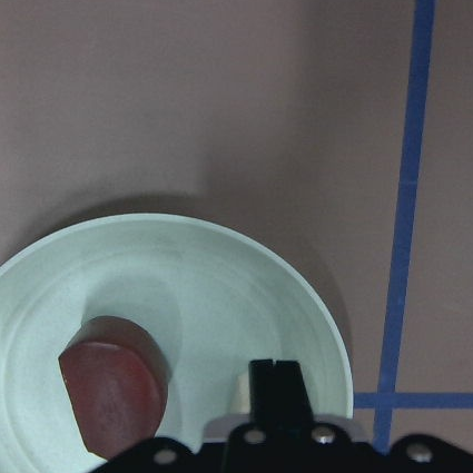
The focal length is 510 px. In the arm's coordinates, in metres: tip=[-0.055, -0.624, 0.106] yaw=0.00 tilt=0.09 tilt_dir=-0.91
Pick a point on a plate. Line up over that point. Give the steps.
Plate: at (207, 262)
Spot straight below the gripper: (246, 285)
Error right in the image ≈ -0.019 m
Error up in the image ≈ 0.013 m
Image right, in the arm's axes = (cos(yaw), sin(yaw)) = (cos(0.00), sin(0.00)) = (1.000, 0.000)
Image up, in the arm's axes = (-sin(yaw), cos(yaw)) = (0.000, 1.000)
Move = error right × image right + error up × image up = -0.019 × (1.000, 0.000) + 0.013 × (0.000, 1.000) = (-0.019, 0.013) m
New position = tip + move = (-0.055, -0.624) + (-0.019, 0.013) = (-0.074, -0.611) m
Length of the move = √((-0.019)² + 0.013²) = 0.023 m
Lined up to begin with (within 0.02 m)? 0.023 ≥ 0.02, so no
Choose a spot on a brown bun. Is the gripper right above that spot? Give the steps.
Brown bun: at (114, 384)
Spot straight below the gripper: (246, 285)
Error right in the image ≈ -0.062 m
Error up in the image ≈ -0.033 m
Image right, in the arm's axes = (cos(yaw), sin(yaw)) = (cos(0.00), sin(0.00)) = (1.000, 0.000)
Image up, in the arm's axes = (-sin(yaw), cos(yaw)) = (0.000, 1.000)
Move = error right × image right + error up × image up = -0.062 × (1.000, 0.000) + (-0.033) × (0.000, 1.000) = (-0.062, -0.033) m
New position = tip + move = (-0.055, -0.624) + (-0.062, -0.033) = (-0.117, -0.657) m
Length of the move = √((-0.062)² + (-0.033)²) = 0.070 m
Lined up (within 0.02 m)? 0.070 ≥ 0.02, so no
